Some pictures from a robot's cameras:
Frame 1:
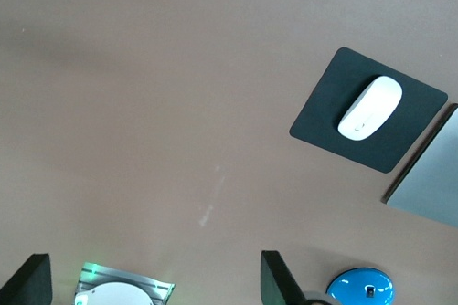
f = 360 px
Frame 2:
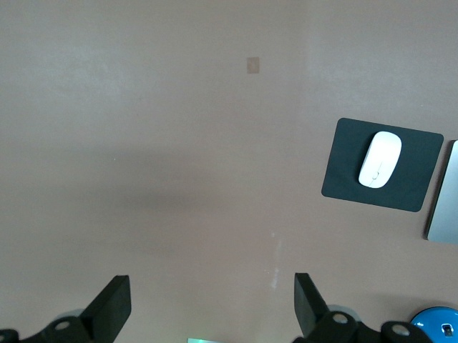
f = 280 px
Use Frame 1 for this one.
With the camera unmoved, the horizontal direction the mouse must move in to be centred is left.
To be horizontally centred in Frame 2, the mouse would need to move left.
